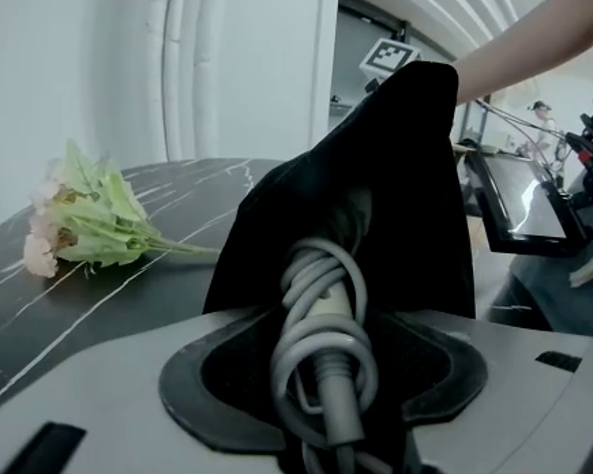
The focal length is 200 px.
Query: Please report how much more distance separates the camera from the spot at pixel <303, 150> than from the spot at pixel <210, 184>. (in inches) Digits only.
Result: 28
Query: Is the spot at pixel <301, 96> out past 10 inches from the camera? True or false?
Result: True.
Query: depth of the spot at pixel <228, 188>
(in inches) Digits only.
Result: 14
